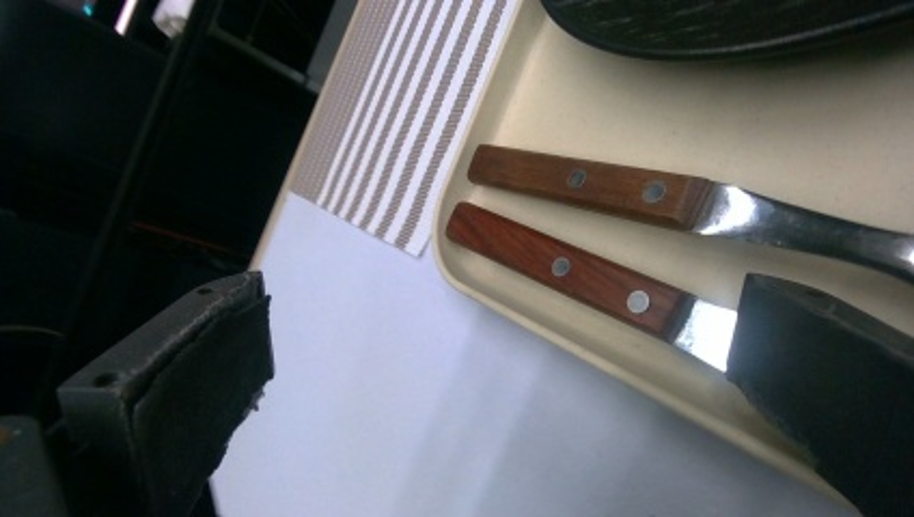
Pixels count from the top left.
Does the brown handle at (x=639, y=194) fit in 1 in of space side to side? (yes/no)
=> yes
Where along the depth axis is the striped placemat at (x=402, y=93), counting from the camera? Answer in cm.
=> approx. 28.2 cm
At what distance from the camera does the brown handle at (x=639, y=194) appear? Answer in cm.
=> approx. 12.0 cm
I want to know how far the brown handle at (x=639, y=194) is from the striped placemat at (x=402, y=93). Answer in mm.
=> approx. 199 mm
